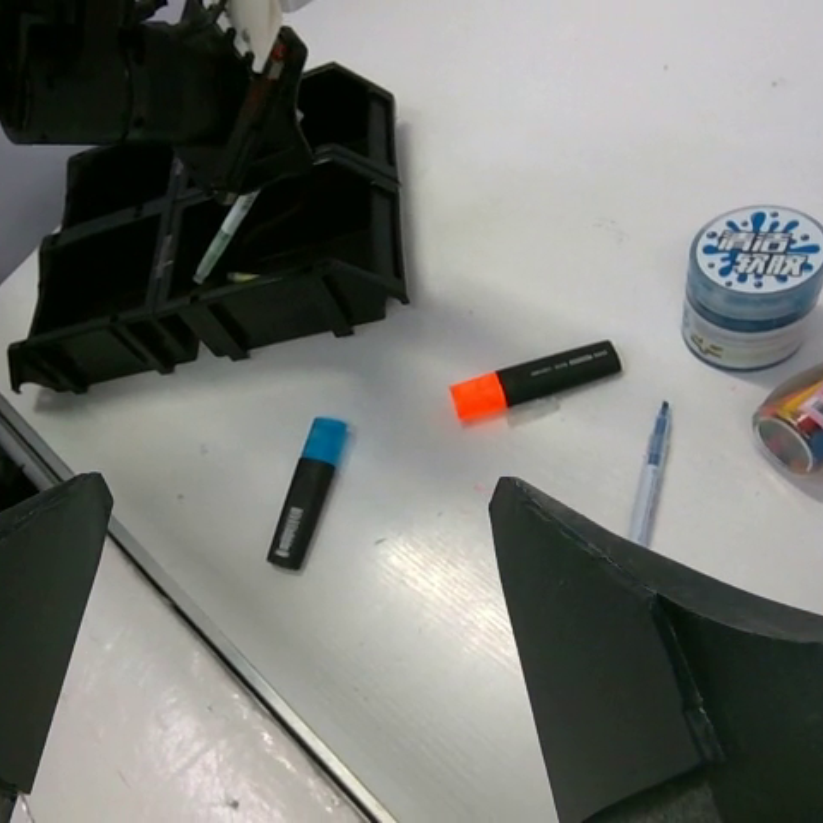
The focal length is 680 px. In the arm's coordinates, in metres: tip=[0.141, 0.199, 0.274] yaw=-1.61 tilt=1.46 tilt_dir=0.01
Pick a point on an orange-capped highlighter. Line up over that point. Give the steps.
Orange-capped highlighter: at (510, 386)
Going straight down, the gripper lands at: (506, 696)
Offset right in the picture ≈ 0.030 m
Offset up in the picture ≈ 0.177 m
Picture right, in the arm's axes = (cos(yaw), sin(yaw)) = (cos(-1.61), sin(-1.61)) = (-0.039, -0.999)
Picture up, in the arm's axes = (-sin(yaw), cos(yaw)) = (0.999, -0.039)
Move = offset right * picture right + offset up * picture up = 0.030 * (-0.039, -0.999) + 0.177 * (0.999, -0.039) = (0.176, -0.037) m
Goal = tip + move = (0.141, 0.199) + (0.176, -0.037) = (0.317, 0.162) m
Length of the move = sqrt(0.176^2 + (-0.037)^2) = 0.180 m
Lined up to begin with (within 0.02 m)? 0.180 >= 0.02, so no
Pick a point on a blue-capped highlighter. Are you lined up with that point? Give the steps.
Blue-capped highlighter: at (319, 458)
Going straight down, the gripper lands at: (506, 696)
Offset right in the picture ≈ -0.100 m
Offset up in the picture ≈ 0.152 m
Picture right, in the arm's axes = (cos(yaw), sin(yaw)) = (cos(-1.61), sin(-1.61)) = (-0.039, -0.999)
Picture up, in the arm's axes = (-sin(yaw), cos(yaw)) = (0.999, -0.039)
Move = offset right * picture right + offset up * picture up = -0.100 * (-0.039, -0.999) + 0.152 * (0.999, -0.039) = (0.156, 0.094) m
Goal = tip + move = (0.141, 0.199) + (0.156, 0.094) = (0.297, 0.293) m
Length of the move = sqrt(0.156^2 + 0.094^2) = 0.182 m
Lined up (within 0.02 m)? 0.182 >= 0.02, so no
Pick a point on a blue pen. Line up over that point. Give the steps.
Blue pen: at (659, 441)
Going straight down, the gripper lands at: (506, 696)
Offset right in the picture ≈ 0.105 m
Offset up in the picture ≈ 0.128 m
Picture right, in the arm's axes = (cos(yaw), sin(yaw)) = (cos(-1.61), sin(-1.61)) = (-0.039, -0.999)
Picture up, in the arm's axes = (-sin(yaw), cos(yaw)) = (0.999, -0.039)
Move = offset right * picture right + offset up * picture up = 0.105 * (-0.039, -0.999) + 0.128 * (0.999, -0.039) = (0.124, -0.110) m
Goal = tip + move = (0.141, 0.199) + (0.124, -0.110) = (0.265, 0.089) m
Length of the move = sqrt(0.124^2 + (-0.110)^2) = 0.166 m
Lined up to begin with (within 0.02 m)? 0.166 >= 0.02, so no
